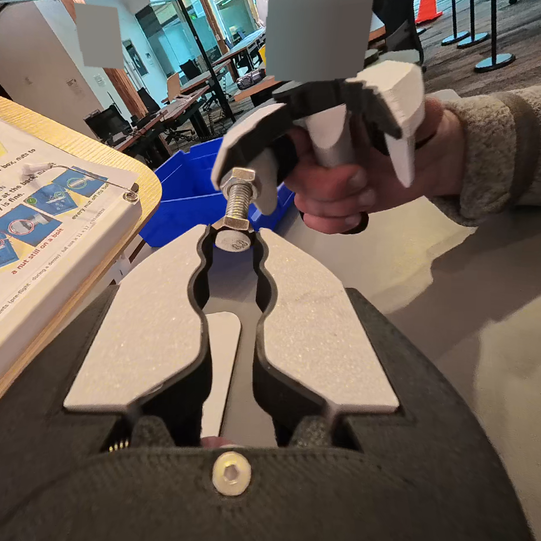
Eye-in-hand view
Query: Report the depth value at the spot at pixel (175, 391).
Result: The camera is 6.6cm from the spot at pixel (175, 391).
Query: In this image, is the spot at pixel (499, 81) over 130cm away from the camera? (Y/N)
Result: Y
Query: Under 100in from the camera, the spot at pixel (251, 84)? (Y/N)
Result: Y
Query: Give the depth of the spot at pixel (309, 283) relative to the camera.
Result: It's 9.7cm away.
